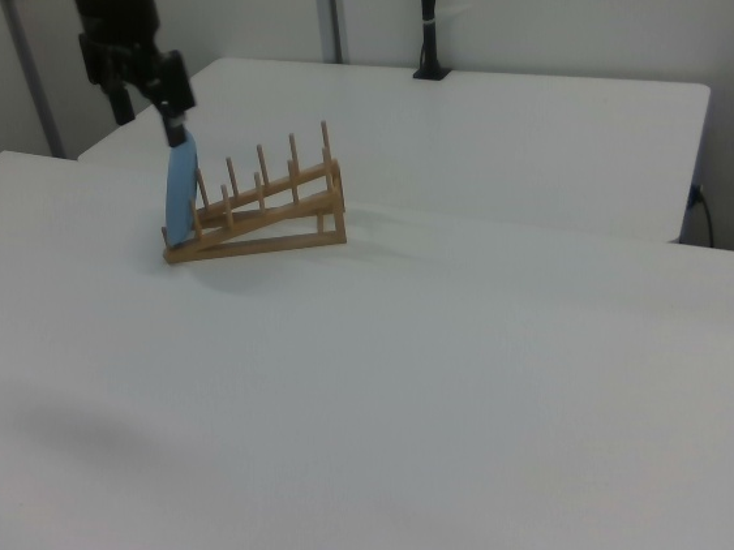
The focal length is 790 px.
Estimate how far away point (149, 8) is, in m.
0.769
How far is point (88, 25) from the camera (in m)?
0.763
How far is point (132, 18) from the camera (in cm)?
75.7
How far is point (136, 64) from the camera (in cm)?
79.1
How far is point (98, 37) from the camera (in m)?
0.765
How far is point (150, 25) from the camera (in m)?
0.775
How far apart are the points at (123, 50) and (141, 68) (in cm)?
2.8
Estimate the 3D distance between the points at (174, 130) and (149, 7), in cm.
12.4
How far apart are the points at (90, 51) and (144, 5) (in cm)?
11.0
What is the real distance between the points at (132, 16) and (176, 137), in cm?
12.9
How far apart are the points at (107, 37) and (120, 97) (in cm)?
11.7
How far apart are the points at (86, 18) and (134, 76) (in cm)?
7.0
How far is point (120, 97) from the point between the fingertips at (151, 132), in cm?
5.4
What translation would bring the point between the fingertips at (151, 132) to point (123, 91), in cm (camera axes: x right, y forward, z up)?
-3.3, 0.9, 4.6
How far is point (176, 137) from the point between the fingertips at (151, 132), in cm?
5.8
